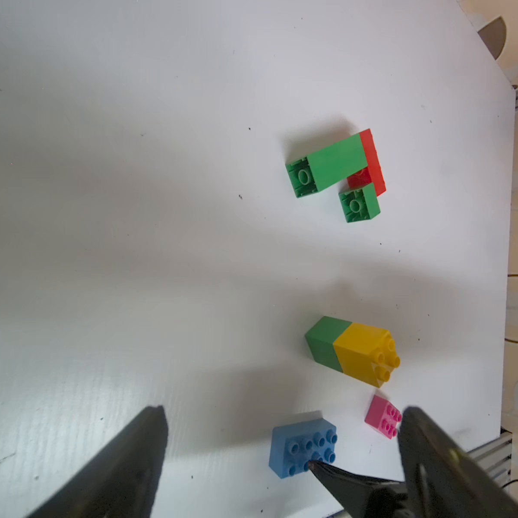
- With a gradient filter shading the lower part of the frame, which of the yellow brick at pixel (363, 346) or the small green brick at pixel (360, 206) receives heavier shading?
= the yellow brick
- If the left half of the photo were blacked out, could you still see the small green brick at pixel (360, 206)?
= yes
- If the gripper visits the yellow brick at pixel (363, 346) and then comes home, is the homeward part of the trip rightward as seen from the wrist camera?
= no
